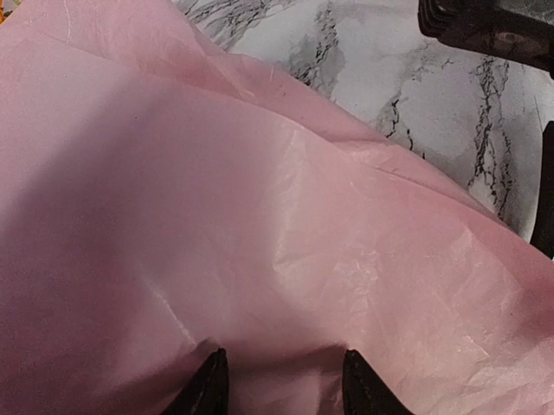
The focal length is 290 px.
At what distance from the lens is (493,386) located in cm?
8.3

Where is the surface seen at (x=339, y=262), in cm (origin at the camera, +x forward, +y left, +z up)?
(10.3, -2.1, -1.8)

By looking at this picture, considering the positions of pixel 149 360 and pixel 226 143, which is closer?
pixel 149 360

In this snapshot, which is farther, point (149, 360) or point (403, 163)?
point (403, 163)

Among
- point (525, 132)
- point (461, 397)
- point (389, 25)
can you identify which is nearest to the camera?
point (461, 397)

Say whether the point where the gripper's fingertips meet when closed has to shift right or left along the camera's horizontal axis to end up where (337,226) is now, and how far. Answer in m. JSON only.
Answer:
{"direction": "right", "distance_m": 0.019}

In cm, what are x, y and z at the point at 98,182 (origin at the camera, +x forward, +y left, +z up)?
(11.4, 8.3, 1.4)

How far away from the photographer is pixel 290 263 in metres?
0.102

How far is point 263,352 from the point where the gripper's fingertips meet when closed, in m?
0.009

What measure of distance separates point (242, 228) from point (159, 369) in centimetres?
6.2

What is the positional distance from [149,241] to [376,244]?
0.087 metres

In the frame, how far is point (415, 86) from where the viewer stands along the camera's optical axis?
12.8cm

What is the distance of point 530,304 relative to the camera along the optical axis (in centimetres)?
8.9

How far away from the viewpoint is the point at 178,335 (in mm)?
95

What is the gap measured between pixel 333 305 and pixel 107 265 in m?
0.089

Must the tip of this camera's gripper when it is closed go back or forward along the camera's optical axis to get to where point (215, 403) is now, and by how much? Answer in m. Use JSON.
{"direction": "back", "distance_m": 0.018}

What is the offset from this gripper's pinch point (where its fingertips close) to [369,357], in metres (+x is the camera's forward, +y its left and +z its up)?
(0.001, -0.030, 0.001)

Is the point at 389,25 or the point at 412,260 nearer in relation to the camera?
the point at 412,260

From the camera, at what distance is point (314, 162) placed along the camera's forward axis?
11.3 cm

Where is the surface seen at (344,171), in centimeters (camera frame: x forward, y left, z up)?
(11.1, -2.4, 1.6)

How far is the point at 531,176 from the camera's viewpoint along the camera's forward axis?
0.366ft

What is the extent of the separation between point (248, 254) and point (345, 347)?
0.049m

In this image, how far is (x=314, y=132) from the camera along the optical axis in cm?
11.8

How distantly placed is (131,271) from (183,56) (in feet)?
0.383

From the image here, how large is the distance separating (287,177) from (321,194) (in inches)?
0.57

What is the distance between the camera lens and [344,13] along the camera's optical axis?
0.145 metres

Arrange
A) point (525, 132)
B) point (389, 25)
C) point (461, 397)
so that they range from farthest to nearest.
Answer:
point (389, 25) → point (525, 132) → point (461, 397)
